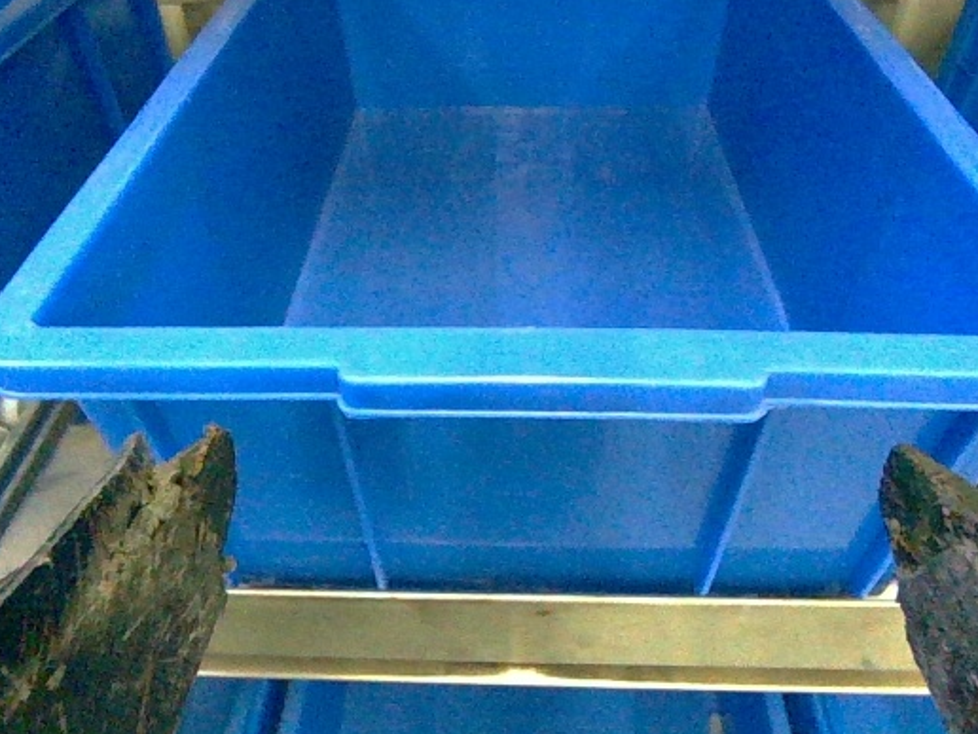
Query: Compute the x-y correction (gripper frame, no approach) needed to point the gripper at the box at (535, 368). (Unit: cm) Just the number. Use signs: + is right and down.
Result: [0.3, 4.9]
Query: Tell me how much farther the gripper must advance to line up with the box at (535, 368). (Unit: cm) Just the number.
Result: 8.9
